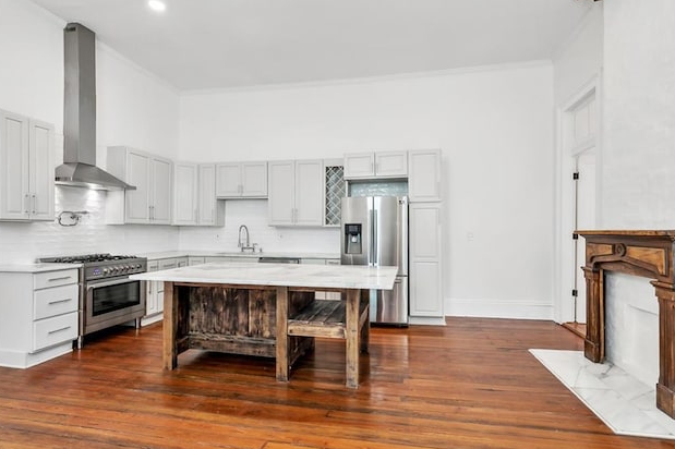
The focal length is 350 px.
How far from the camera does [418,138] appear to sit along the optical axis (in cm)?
507

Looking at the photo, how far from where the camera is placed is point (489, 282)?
4.83 metres

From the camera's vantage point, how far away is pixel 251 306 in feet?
10.1

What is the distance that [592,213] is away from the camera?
14.0 ft

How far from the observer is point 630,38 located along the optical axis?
9.12ft

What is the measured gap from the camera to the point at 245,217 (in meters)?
5.61

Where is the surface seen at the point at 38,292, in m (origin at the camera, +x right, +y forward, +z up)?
(-2.63, 3.15, -0.60)

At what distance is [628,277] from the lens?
285cm

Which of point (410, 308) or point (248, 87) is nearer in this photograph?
point (410, 308)

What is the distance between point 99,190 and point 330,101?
10.9 ft

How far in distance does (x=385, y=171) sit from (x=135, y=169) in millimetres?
3234

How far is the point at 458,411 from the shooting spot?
7.55 feet

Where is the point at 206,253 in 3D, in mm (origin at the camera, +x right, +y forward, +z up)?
(-1905, 5168, -421)

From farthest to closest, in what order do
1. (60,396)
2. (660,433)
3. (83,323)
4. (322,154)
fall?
(322,154) → (83,323) → (60,396) → (660,433)

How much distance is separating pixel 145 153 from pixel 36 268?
6.84ft

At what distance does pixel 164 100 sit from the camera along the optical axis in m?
5.46

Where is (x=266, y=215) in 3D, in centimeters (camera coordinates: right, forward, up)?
(-110, 551, 14)

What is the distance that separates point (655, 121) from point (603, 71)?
1044 millimetres

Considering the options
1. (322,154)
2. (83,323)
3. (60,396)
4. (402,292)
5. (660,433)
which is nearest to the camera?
(660,433)

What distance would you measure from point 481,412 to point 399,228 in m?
2.46

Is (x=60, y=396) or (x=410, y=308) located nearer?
(x=60, y=396)

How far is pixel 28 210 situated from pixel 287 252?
300cm

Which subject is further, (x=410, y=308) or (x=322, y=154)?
(x=322, y=154)
